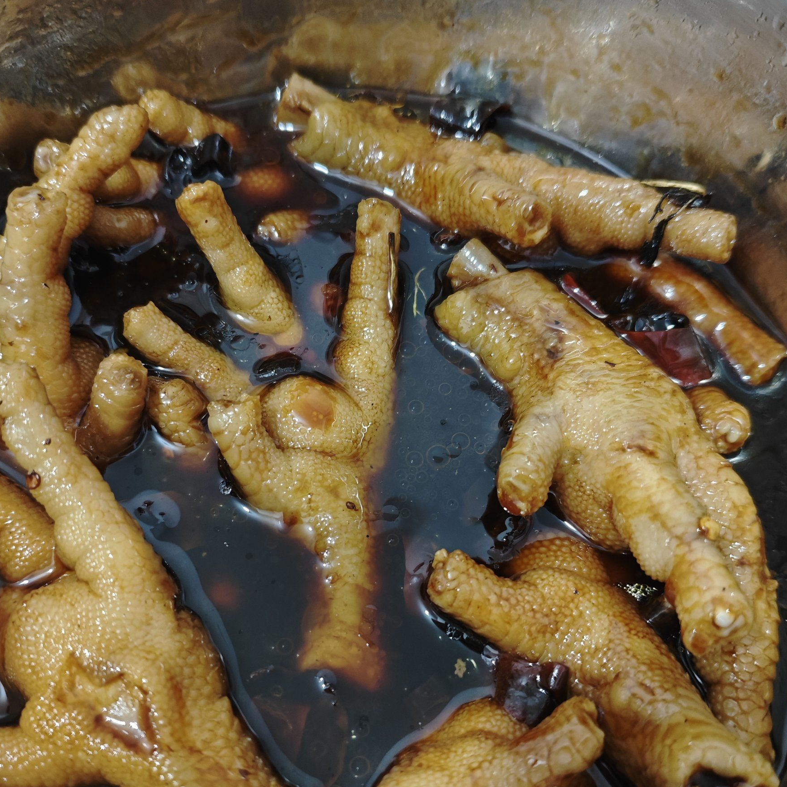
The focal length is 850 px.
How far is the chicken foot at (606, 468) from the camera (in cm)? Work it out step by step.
Edge pixels: (470, 241), (771, 759)
Actual span ~ 12.6 cm
Apparent span = sqrt((771 - 470)**2 + (759 - 241)**2) = 599 px
Depth = focal length * actual span / apparent span = 850 * 12.6 / 599 = 17.9 cm
